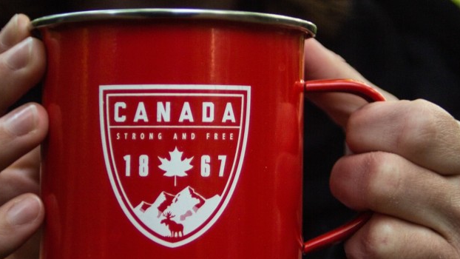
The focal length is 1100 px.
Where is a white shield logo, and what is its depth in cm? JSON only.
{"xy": [173, 154], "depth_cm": 33.8}
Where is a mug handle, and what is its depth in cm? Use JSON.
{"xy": [368, 97], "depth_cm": 37.9}
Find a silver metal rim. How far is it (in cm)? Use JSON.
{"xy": [177, 15], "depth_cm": 33.6}
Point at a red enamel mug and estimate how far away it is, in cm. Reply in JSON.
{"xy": [177, 157], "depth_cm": 33.8}
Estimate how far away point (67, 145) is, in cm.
35.5
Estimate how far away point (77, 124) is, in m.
0.351
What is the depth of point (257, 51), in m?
0.348
